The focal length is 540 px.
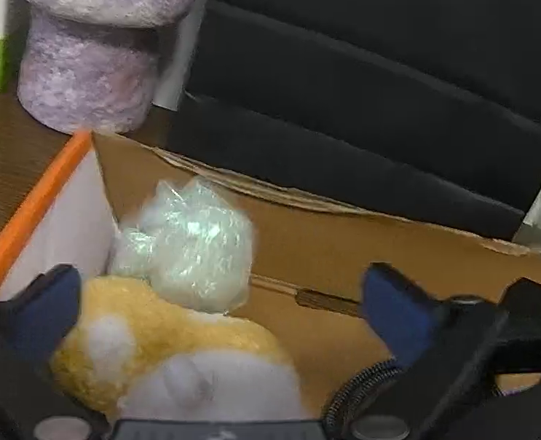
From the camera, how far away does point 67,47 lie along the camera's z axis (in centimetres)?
34.3

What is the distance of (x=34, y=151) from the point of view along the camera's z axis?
13.90 inches

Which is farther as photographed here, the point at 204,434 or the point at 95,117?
the point at 95,117

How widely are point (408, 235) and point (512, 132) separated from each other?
111mm

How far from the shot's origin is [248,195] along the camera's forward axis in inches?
11.13

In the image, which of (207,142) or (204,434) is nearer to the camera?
(204,434)

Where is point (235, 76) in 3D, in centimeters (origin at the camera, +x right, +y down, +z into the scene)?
(-2.2, -9.2, 34.1)

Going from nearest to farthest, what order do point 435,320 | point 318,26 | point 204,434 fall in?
point 204,434, point 435,320, point 318,26

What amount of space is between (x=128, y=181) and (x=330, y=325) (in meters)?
0.139

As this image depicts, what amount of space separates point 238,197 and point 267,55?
0.104 m

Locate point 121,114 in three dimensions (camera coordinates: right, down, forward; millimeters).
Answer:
(-110, -77, 387)

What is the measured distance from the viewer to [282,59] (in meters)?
0.332

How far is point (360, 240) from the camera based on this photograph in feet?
0.971

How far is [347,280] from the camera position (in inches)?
12.37

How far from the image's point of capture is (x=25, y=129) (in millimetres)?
372

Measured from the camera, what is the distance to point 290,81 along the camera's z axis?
34.0cm

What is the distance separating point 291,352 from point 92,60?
0.233 m
